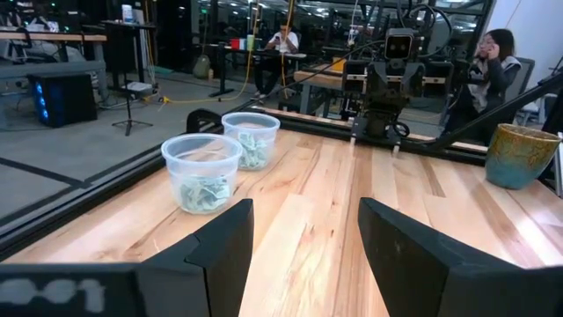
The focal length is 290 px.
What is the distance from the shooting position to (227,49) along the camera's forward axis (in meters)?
4.284

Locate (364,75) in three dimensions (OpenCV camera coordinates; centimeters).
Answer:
(15.4, -16.4, 54.1)

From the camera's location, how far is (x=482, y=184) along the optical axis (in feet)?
1.902

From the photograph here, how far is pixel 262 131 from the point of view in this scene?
48.5 cm

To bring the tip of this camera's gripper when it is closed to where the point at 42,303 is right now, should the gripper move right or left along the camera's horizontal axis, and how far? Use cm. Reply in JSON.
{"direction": "left", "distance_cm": 4.0}

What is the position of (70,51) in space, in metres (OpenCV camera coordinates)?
(-2.406, -1.241, 3.187)

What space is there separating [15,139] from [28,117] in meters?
0.650

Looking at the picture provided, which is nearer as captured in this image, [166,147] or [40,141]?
[166,147]

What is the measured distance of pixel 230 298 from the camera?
7.3cm

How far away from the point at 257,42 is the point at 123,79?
1928 mm

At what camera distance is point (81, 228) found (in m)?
0.333

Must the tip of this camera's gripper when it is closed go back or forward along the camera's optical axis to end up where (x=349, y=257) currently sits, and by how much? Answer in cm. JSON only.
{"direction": "forward", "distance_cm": 23.0}

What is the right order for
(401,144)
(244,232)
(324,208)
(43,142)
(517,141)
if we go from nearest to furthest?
(244,232), (324,208), (517,141), (401,144), (43,142)

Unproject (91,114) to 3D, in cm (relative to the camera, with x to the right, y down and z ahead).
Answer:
(-206.9, -49.8, 303.5)

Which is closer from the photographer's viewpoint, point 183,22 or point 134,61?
point 134,61

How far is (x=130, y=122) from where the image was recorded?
2.990 meters

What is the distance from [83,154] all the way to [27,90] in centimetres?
111.3

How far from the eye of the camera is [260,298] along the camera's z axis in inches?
10.73

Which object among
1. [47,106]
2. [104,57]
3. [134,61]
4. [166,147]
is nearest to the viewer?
[166,147]

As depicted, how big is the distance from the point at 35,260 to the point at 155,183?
18.1cm

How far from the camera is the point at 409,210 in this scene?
0.457 m

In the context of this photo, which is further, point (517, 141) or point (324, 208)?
point (517, 141)

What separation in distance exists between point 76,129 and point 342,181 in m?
3.135

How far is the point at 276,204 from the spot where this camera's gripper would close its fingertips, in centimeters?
32.4

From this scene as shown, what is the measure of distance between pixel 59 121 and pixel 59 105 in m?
0.157

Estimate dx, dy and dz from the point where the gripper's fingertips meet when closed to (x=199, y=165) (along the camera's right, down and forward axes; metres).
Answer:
(-0.110, -0.014, 0.230)

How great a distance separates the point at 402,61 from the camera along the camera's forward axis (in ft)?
1.694
